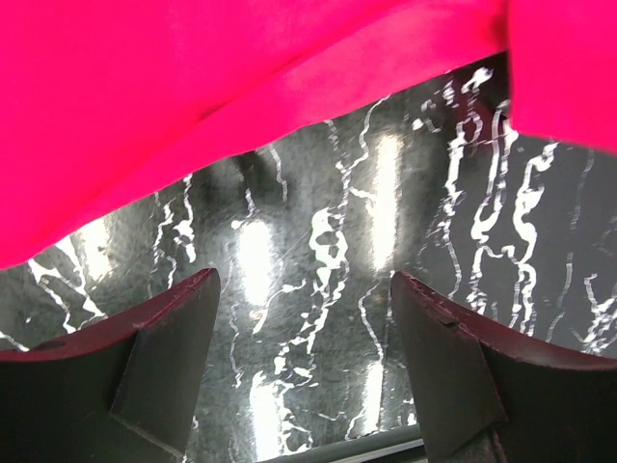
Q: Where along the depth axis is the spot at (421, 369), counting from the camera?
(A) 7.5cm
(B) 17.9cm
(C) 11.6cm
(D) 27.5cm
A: C
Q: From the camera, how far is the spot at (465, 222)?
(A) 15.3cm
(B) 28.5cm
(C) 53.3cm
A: B
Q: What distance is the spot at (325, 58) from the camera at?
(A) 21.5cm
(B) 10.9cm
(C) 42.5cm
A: A
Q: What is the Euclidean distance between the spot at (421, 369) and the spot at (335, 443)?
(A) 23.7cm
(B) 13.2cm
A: A
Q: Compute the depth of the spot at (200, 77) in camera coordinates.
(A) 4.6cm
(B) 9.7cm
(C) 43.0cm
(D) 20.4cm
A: D
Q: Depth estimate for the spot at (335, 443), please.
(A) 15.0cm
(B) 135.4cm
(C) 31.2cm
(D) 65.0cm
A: C
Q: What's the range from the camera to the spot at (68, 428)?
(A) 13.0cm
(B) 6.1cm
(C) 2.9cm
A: B
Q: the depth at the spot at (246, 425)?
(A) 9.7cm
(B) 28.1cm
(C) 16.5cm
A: B
